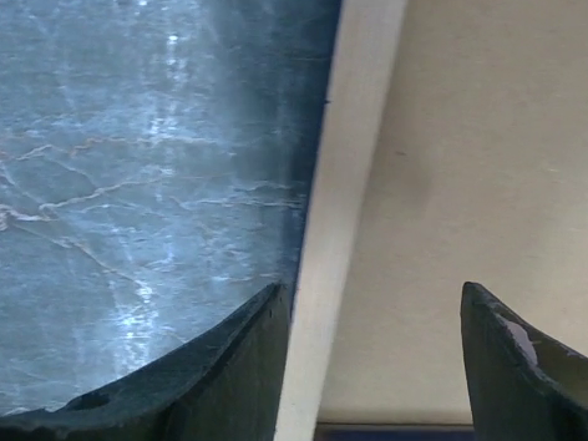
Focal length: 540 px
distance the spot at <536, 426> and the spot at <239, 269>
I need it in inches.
roughly 5.1 inches
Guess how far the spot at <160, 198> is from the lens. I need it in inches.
roughly 6.9 inches
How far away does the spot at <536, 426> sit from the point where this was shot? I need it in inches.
roughly 2.8 inches
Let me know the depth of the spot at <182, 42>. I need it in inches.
roughly 5.9 inches
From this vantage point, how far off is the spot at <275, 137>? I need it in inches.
roughly 6.5 inches
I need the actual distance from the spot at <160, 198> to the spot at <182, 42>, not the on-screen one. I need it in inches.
roughly 1.9 inches
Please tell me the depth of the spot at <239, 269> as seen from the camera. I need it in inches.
roughly 7.5 inches
